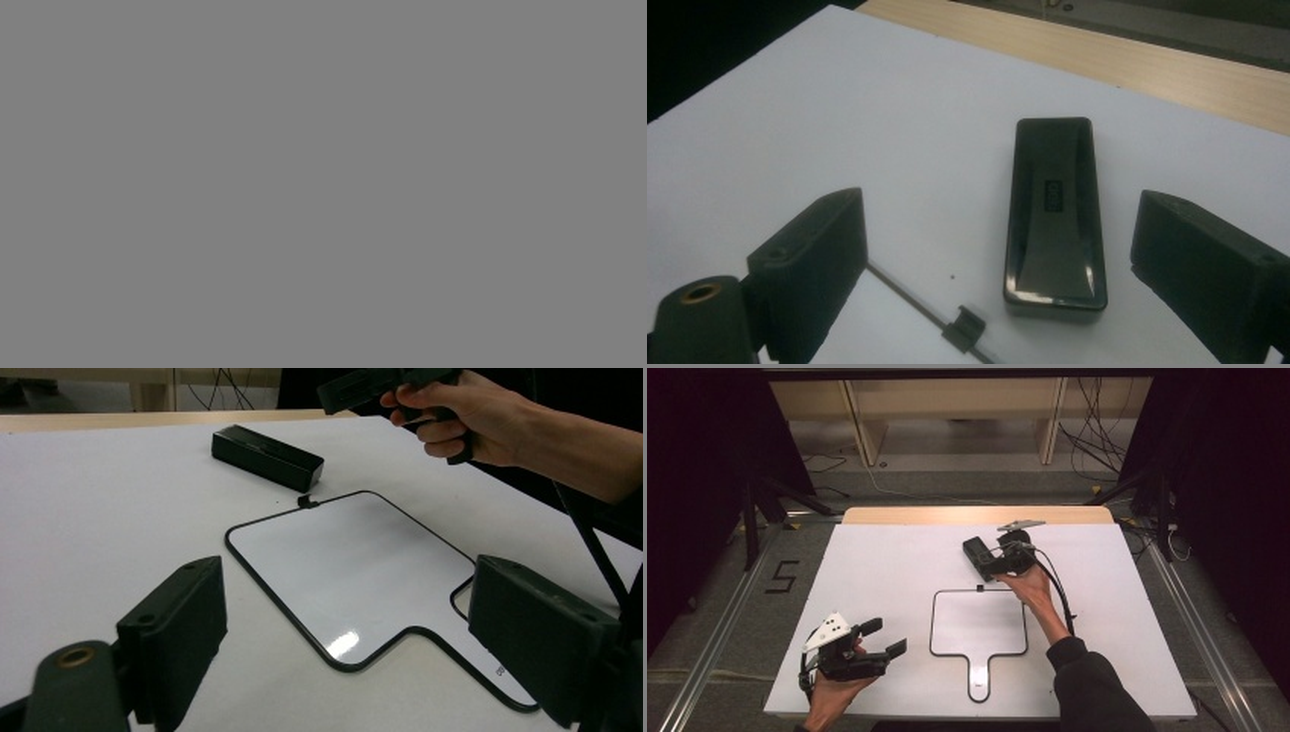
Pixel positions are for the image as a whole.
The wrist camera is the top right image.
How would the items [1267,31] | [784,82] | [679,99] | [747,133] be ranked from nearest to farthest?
[747,133] → [784,82] → [679,99] → [1267,31]

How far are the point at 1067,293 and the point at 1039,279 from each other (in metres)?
0.01

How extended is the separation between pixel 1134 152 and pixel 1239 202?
6.8 centimetres

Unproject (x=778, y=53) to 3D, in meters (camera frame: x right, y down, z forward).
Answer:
(-0.230, -0.155, 0.396)

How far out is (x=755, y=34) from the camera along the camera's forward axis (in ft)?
1.43

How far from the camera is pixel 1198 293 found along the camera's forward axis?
7.5cm

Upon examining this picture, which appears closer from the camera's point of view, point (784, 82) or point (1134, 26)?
point (784, 82)

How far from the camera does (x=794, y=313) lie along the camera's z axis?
0.192ft

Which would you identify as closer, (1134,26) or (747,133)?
(747,133)

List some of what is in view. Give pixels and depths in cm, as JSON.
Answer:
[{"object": "black eraser", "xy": [1056, 208], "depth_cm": 18.7}]

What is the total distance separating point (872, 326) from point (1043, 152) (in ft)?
0.48

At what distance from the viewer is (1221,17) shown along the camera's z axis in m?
1.15

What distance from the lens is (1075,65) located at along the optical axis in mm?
321

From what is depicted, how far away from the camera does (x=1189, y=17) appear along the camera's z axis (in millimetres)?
1178

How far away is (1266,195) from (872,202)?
0.26 metres

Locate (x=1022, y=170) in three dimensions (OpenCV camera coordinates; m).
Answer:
(0.034, -0.007, 0.206)

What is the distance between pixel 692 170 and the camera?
29.8cm

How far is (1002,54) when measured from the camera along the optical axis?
328 mm
